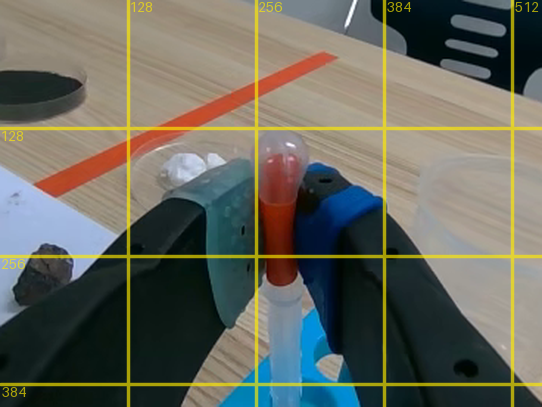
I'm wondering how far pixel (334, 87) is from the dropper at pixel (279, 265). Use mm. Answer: It's about 407 mm.
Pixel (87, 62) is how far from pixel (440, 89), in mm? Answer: Somewhere around 317 mm.
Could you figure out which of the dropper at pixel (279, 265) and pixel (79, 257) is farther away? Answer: Pixel (79, 257) is the farther one.
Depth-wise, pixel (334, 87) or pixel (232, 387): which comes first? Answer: Pixel (232, 387).
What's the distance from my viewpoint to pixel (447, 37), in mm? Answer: Estimated at 1159 mm.
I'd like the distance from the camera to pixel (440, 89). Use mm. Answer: It's roughly 531 mm from the lens.
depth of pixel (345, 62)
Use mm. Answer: It's about 558 mm away.
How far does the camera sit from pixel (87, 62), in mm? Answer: Pixel (87, 62) sits about 497 mm away.
